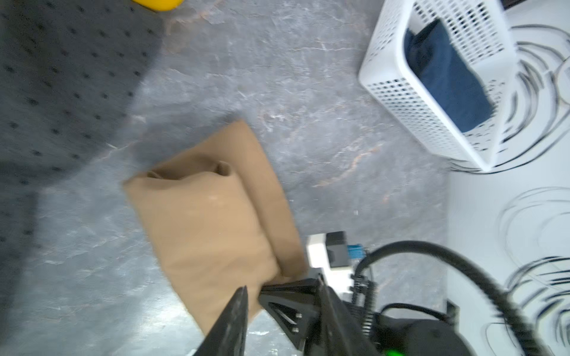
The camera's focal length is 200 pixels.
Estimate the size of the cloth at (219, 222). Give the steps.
True size ~ 19.7 cm
Opposite edges: (183, 152), (257, 297)
Size in pixels = sqrt((257 - 183)**2 + (297 - 152)**2) = 163 px
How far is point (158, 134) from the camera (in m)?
0.22
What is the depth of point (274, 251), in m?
0.29
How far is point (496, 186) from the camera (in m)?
0.46
